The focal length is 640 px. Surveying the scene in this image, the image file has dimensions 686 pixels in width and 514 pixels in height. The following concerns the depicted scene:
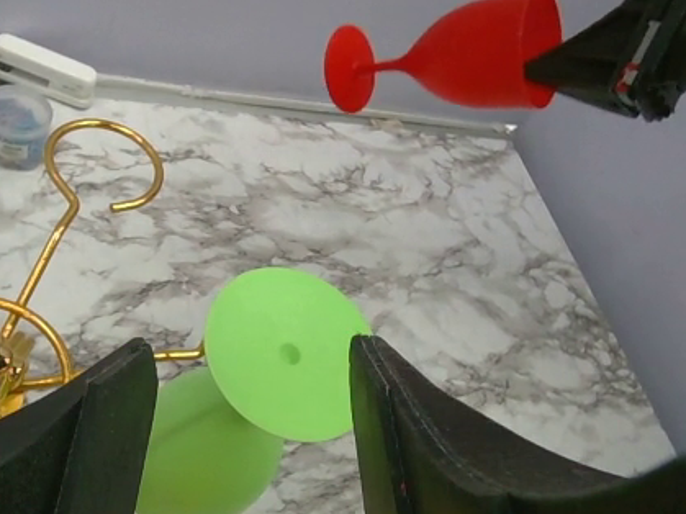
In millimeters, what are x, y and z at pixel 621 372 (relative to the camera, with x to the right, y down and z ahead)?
(357, 149, 856)

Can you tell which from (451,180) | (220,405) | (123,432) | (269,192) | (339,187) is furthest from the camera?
(451,180)

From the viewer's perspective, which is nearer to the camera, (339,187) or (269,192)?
(269,192)

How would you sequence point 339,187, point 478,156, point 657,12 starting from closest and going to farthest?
point 657,12 → point 339,187 → point 478,156

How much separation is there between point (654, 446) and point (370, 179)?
47.6 centimetres

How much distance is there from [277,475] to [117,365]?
46.4 cm

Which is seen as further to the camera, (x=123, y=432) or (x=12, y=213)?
(x=12, y=213)

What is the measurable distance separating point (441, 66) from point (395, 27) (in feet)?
1.11

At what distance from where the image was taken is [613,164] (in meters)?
0.94

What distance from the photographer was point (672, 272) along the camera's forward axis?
0.87 meters

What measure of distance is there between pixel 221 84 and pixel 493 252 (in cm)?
40.9

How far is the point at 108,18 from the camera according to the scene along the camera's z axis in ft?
2.12

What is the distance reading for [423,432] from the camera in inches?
3.49

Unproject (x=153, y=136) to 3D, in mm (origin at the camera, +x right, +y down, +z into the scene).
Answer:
(-207, -131, 685)

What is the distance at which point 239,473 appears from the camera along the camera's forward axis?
30.6 cm

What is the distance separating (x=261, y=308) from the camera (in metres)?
0.26

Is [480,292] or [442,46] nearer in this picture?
[442,46]

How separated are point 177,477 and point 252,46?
56.6 cm

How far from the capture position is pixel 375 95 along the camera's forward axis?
88.8 cm

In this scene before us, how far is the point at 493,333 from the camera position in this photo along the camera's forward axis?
0.78m

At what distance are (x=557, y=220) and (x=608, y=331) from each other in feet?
0.66

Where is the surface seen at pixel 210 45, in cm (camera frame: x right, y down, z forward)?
(-15.1, -24.1, 72.2)

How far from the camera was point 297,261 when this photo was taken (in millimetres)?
688
